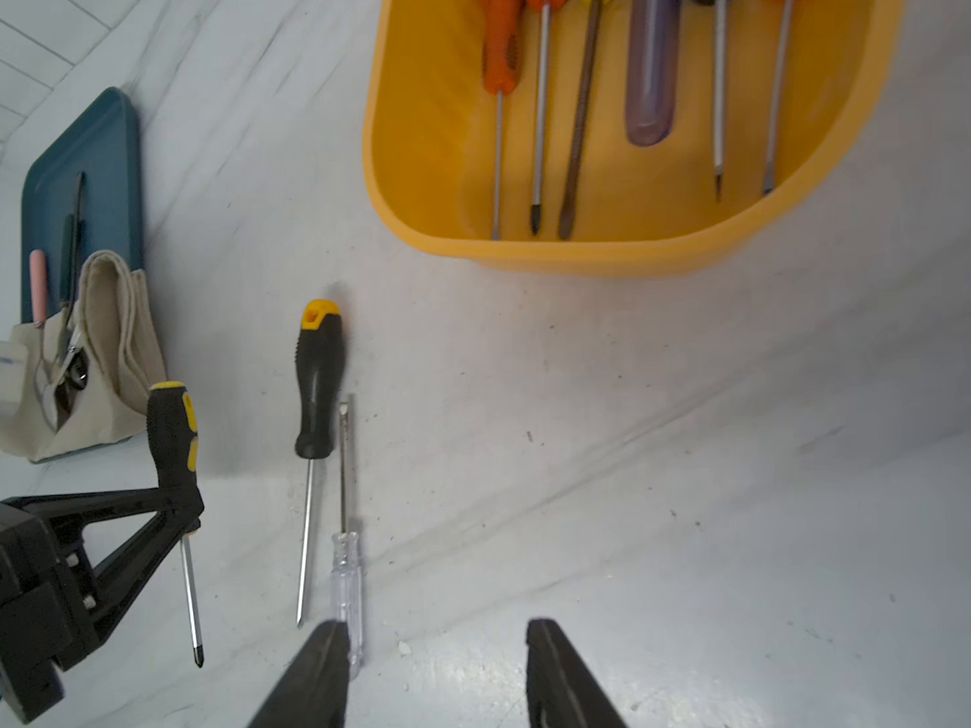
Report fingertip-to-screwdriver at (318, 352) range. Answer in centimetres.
18.8 centimeters
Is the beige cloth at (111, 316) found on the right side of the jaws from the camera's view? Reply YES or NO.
NO
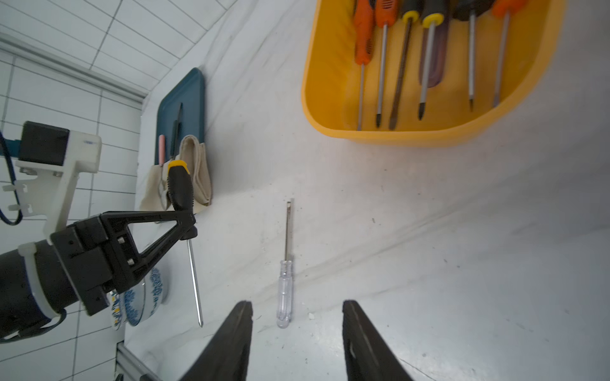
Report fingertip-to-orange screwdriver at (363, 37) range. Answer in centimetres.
25.2 centimeters
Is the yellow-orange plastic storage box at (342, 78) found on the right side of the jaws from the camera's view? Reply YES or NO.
YES
